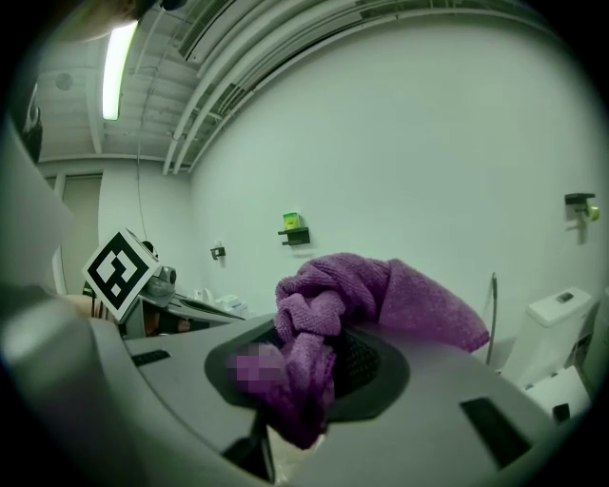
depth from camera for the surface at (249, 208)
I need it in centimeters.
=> 116.3
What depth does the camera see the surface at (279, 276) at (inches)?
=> 42.0
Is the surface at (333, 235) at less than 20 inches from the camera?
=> no
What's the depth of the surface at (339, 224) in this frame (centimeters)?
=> 77.3
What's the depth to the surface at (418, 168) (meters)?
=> 0.527
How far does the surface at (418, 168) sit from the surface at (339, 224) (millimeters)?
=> 489
